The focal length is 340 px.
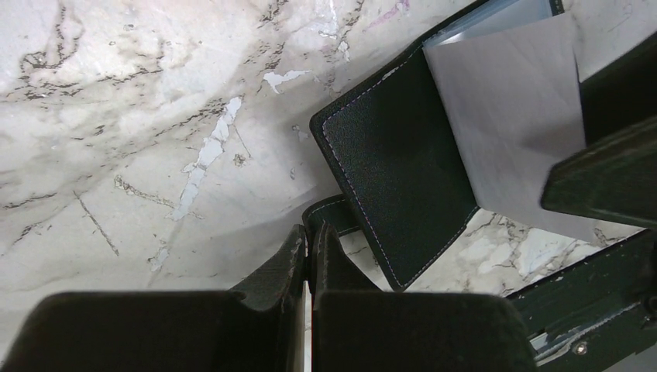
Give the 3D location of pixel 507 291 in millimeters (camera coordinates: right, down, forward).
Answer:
(123, 70, 232)

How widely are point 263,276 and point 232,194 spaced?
75 mm

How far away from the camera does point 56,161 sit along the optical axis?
12.9 cm

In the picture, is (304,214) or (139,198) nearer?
(139,198)

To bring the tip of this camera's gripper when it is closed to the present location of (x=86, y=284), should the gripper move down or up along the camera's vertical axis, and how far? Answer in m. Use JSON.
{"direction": "down", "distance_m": 0.023}

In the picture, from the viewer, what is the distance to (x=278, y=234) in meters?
0.17

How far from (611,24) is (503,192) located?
0.425ft

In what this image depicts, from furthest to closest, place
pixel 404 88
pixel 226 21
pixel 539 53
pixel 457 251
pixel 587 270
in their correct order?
pixel 587 270, pixel 457 251, pixel 404 88, pixel 226 21, pixel 539 53

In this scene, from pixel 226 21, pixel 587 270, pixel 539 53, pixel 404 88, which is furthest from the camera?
pixel 587 270

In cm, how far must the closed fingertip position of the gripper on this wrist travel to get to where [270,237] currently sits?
2.9

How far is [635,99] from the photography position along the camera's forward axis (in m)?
0.12

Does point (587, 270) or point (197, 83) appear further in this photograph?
point (587, 270)

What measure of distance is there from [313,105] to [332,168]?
0.03 metres

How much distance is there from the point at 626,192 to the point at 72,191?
0.632 ft

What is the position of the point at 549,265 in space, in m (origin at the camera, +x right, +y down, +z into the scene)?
(0.156, 0.054, 0.238)

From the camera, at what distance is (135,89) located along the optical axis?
0.13m

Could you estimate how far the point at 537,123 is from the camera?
0.13m

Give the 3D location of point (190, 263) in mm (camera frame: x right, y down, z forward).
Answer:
(-66, 34, 157)

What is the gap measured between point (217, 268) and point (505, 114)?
0.482 feet

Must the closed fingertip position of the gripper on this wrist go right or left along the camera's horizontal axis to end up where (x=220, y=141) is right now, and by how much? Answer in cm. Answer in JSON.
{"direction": "left", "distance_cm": 4.1}

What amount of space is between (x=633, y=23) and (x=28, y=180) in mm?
321

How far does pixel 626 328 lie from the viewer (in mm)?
287

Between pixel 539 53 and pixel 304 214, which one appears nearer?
pixel 539 53

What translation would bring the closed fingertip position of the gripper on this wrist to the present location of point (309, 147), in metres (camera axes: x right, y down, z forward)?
(-0.003, -0.039, 0.010)

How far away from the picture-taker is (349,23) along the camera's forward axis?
0.15 m

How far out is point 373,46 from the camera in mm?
155

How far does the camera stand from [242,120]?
0.481 feet
